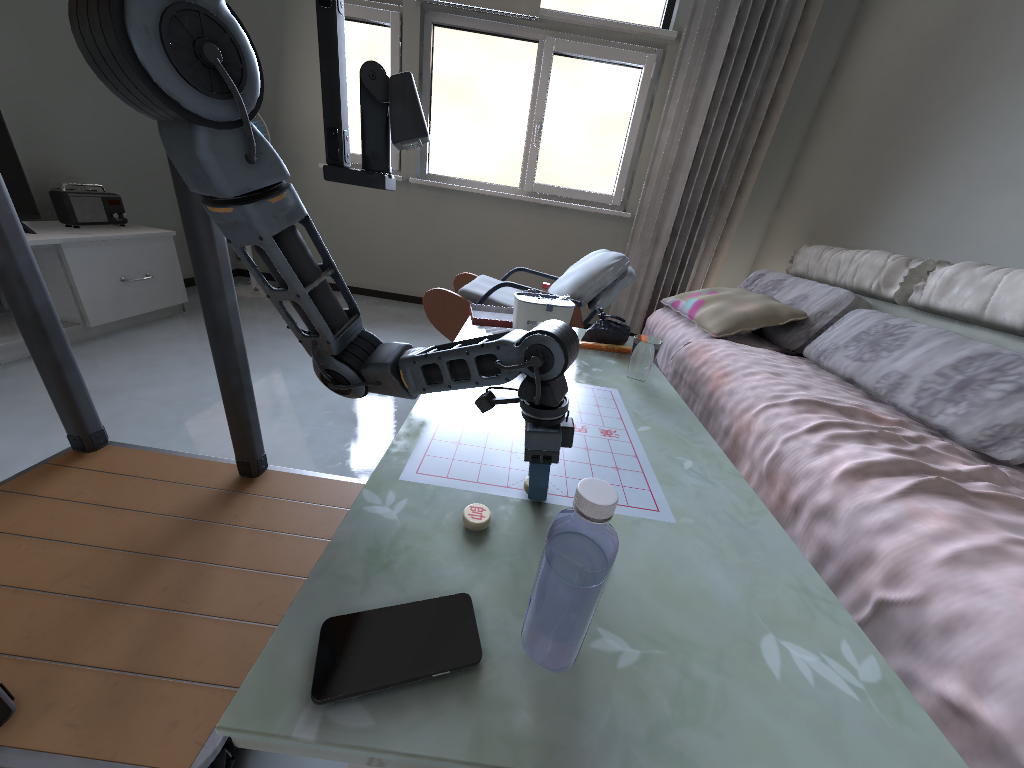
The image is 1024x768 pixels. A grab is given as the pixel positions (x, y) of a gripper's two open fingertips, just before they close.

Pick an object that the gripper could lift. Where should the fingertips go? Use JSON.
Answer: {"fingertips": [[458, 504], [495, 536]]}

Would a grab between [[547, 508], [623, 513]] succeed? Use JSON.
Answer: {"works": true}

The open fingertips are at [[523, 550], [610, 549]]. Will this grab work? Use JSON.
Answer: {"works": false, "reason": "slips"}

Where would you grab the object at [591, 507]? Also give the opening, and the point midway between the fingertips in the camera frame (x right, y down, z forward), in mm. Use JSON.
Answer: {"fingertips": [[558, 506], [621, 532]], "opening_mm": 55, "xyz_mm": [65, 114, 310]}

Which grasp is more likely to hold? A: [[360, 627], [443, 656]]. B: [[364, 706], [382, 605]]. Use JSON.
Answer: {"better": "B", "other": "too_narrow"}

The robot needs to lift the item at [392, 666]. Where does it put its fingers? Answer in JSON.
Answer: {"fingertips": [[400, 598], [402, 695]]}

